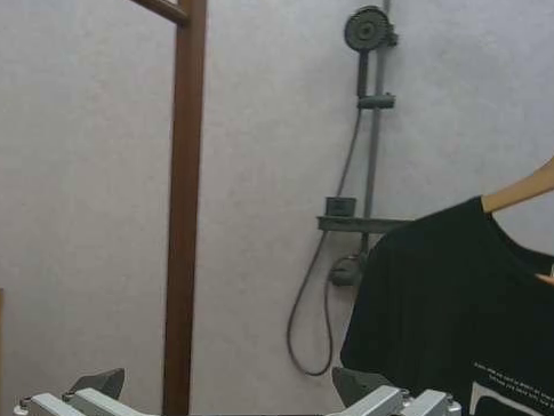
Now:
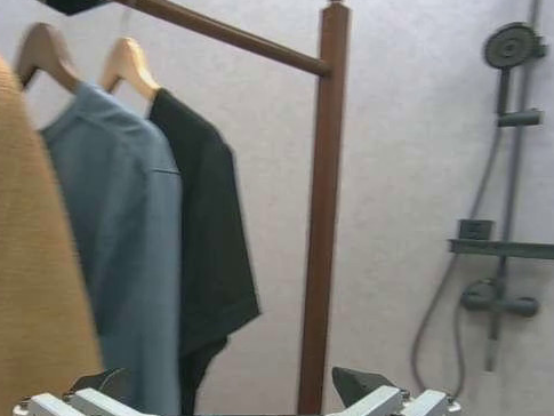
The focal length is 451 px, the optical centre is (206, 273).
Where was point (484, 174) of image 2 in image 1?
[348, 154]
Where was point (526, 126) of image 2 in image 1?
[382, 109]
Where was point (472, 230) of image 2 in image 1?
[338, 207]
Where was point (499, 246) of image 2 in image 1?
[361, 222]
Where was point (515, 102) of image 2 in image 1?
[372, 85]
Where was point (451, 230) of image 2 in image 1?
[320, 207]
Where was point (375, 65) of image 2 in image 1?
[247, 42]
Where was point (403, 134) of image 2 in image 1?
[275, 113]
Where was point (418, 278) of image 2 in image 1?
[291, 256]
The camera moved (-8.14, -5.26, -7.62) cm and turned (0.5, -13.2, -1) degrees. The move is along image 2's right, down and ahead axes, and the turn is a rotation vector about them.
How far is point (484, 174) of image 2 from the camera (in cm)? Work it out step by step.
In image 1: (348, 154)
Lens distortion: small
Without the rotation = (348, 154) rotated by (-0.5, 13.2, 1) degrees = (475, 149)
Parallax in y = 149 − 174 = -25 px
Pixels from centre = 149 − 273 = -124 px
Depth = (focal length × move down − pixels from centre × move ahead) ÷ parallax = (451 × (-5.26) − (-124) × (-7.62)) ÷ (-25) = (-2372.26 − 944.88) ÷ (-25) = -3317.14 ÷ (-25) = 132.7 cm
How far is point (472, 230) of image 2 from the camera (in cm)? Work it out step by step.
In image 1: (338, 207)
Lens distortion: small
Without the rotation = (338, 207) rotated by (-0.5, 13.2, 1) degrees = (462, 208)
Parallax in y = 208 − 230 = -22 px
Pixels from centre = 208 − 273 = -65 px
Depth = (focal length × move down − pixels from centre × move ahead) ÷ parallax = (451 × (-5.26) − (-65) × (-7.62)) ÷ (-22) = (-2372.26 − 495.3) ÷ (-22) = -2867.56 ÷ (-22) = 130.3 cm
